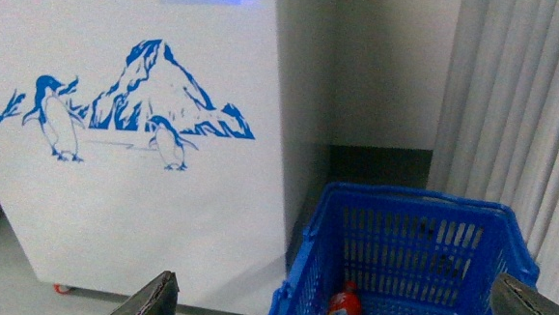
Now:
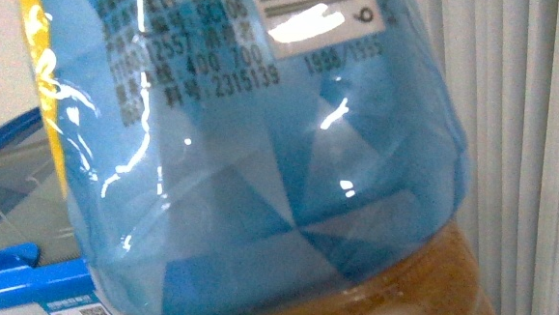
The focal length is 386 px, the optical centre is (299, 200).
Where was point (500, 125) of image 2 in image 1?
out of view
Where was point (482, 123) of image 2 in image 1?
[545, 119]
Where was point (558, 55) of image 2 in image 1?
out of view
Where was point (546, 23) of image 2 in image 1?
out of view
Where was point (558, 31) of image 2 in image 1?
out of view
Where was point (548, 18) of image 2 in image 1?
out of view
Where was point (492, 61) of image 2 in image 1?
out of view
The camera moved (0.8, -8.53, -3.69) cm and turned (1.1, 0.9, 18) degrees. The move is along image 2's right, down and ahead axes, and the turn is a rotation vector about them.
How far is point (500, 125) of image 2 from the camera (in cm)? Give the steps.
In image 1: out of view, so can't triangulate
Estimated depth: about 52.9 cm
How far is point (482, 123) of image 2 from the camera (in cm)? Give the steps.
In image 1: (545, 119)
Lens distortion: small
Corrected for the turn = (545, 119) rotated by (-1.1, -0.9, -18) degrees = (500, 57)
Disparity in y = 57 - 123 = -66 px
Pixels from centre = 57 - 200 = -143 px
Depth = (focal length * move down - pixels from centre * move ahead) / disparity = (386 * (-8.53) - (-143) * (-3.69)) / (-66) = (-3292.58 - 527.67) / (-66) = -3820.25 / (-66) = 57.9 cm
